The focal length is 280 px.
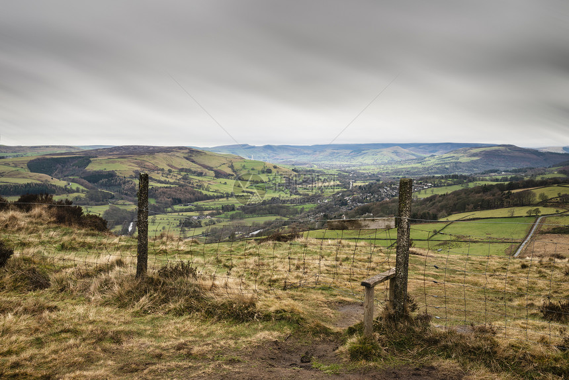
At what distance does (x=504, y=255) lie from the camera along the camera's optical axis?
22656 millimetres

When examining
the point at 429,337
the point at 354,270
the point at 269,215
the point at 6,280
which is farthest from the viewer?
the point at 269,215

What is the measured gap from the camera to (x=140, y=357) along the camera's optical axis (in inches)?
175

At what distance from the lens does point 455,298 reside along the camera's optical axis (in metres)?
7.66

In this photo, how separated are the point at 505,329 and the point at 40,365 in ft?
24.9

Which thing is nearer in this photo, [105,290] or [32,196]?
[105,290]

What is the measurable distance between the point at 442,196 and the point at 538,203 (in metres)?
16.8

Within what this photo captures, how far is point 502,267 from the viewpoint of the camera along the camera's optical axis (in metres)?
12.7

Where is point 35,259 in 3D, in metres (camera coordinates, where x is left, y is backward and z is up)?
(7.31, -8.08, -2.03)

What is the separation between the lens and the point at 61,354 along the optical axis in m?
4.21

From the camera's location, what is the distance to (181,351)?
471 centimetres

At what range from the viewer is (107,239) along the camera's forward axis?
1224 centimetres

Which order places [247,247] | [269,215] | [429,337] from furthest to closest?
[269,215] → [247,247] → [429,337]

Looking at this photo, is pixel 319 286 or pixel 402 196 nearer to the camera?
pixel 402 196

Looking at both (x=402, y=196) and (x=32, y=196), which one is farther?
(x=32, y=196)

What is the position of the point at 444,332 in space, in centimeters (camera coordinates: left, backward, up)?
(-282, -483, -249)

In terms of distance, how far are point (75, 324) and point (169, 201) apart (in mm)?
66158

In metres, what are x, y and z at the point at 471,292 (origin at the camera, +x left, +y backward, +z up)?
(-6.06, -8.92, -3.34)

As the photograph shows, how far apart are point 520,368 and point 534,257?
16.9m

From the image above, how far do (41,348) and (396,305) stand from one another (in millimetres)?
6009

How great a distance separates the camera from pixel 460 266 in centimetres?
1395

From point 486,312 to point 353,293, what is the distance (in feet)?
10.7

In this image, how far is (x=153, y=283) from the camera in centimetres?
678
